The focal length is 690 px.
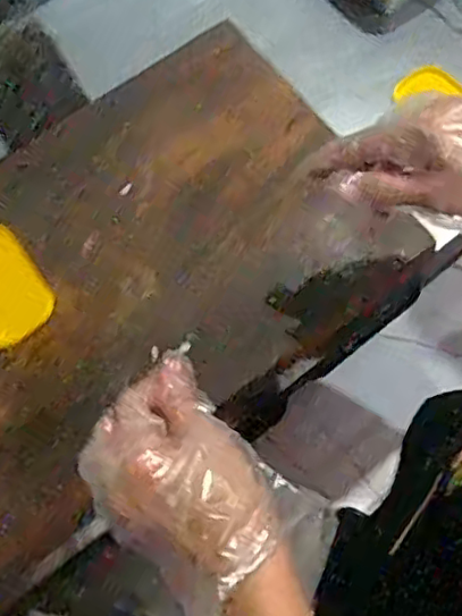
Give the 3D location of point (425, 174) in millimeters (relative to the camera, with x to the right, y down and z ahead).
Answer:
(107, -74, 365)

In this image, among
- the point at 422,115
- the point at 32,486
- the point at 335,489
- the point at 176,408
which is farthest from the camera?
the point at 335,489

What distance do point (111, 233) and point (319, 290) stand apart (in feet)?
0.594

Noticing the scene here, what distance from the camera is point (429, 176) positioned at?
364 mm

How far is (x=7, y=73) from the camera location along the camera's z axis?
0.686 metres

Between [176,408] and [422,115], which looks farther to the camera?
[176,408]

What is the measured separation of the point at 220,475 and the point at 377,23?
51.5 cm

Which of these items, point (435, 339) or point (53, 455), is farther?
point (435, 339)

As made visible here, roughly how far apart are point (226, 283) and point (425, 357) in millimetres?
894

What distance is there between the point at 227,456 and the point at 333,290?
22.7 centimetres

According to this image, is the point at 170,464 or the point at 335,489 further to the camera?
the point at 335,489

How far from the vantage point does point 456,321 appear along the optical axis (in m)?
1.406

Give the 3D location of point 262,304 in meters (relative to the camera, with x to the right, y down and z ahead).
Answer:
(0.028, -0.004, 0.589)

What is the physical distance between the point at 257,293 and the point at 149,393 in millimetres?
191

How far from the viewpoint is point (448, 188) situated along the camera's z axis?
361mm

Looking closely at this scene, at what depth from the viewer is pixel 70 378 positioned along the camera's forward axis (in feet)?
1.871

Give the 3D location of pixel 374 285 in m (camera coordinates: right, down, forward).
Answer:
(0.119, -0.019, 0.562)

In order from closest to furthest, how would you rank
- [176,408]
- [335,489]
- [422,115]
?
[422,115] < [176,408] < [335,489]

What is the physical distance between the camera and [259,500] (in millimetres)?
376

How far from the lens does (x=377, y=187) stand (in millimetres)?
385

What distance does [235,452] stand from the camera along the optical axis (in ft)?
1.288

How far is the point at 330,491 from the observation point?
1323 mm
